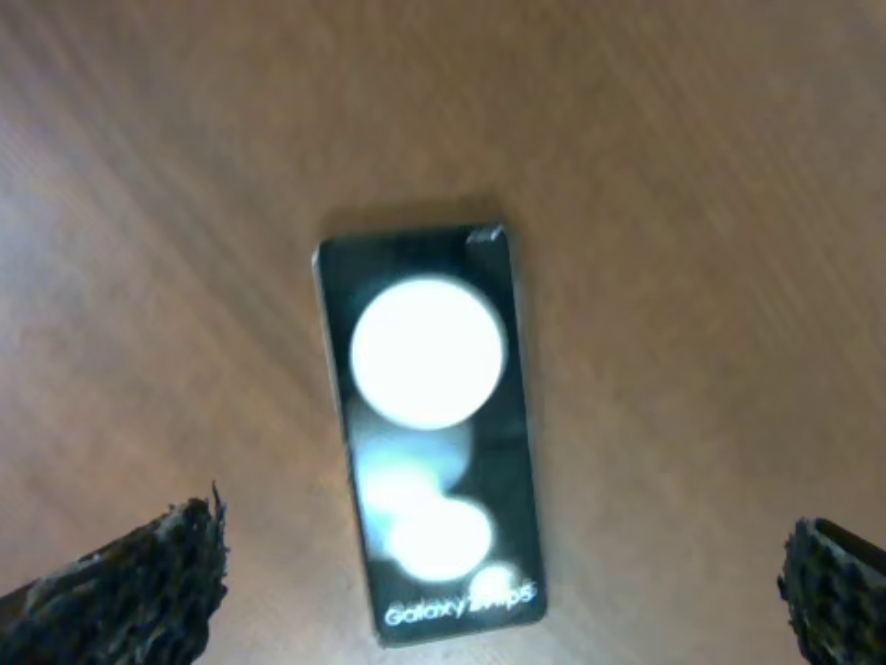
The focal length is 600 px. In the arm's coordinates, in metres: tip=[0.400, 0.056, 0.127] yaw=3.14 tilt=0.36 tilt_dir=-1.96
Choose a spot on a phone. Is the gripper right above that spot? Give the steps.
Phone: at (414, 285)
Where the gripper would land: (463, 379)
Offset right in the picture ≈ -0.018 m
Offset up in the picture ≈ 0.036 m
Picture right, in the arm's axes = (cos(yaw), sin(yaw)) = (cos(3.14), sin(3.14)) = (-1.000, 0.002)
Picture up, in the arm's axes = (-sin(yaw), cos(yaw)) = (-0.002, -1.000)
Move = offset right · picture right + offset up · picture up = -0.018 · (-1.000, 0.002) + 0.036 · (-0.002, -1.000) = (0.018, -0.036) m
Target = tip + move = (0.400, 0.056) + (0.018, -0.036) = (0.418, 0.020) m
Length of the move = √(0.018² + (-0.036)²) = 0.040 m
Lined up (within 0.02 m)? 0.040 ≥ 0.02, so no
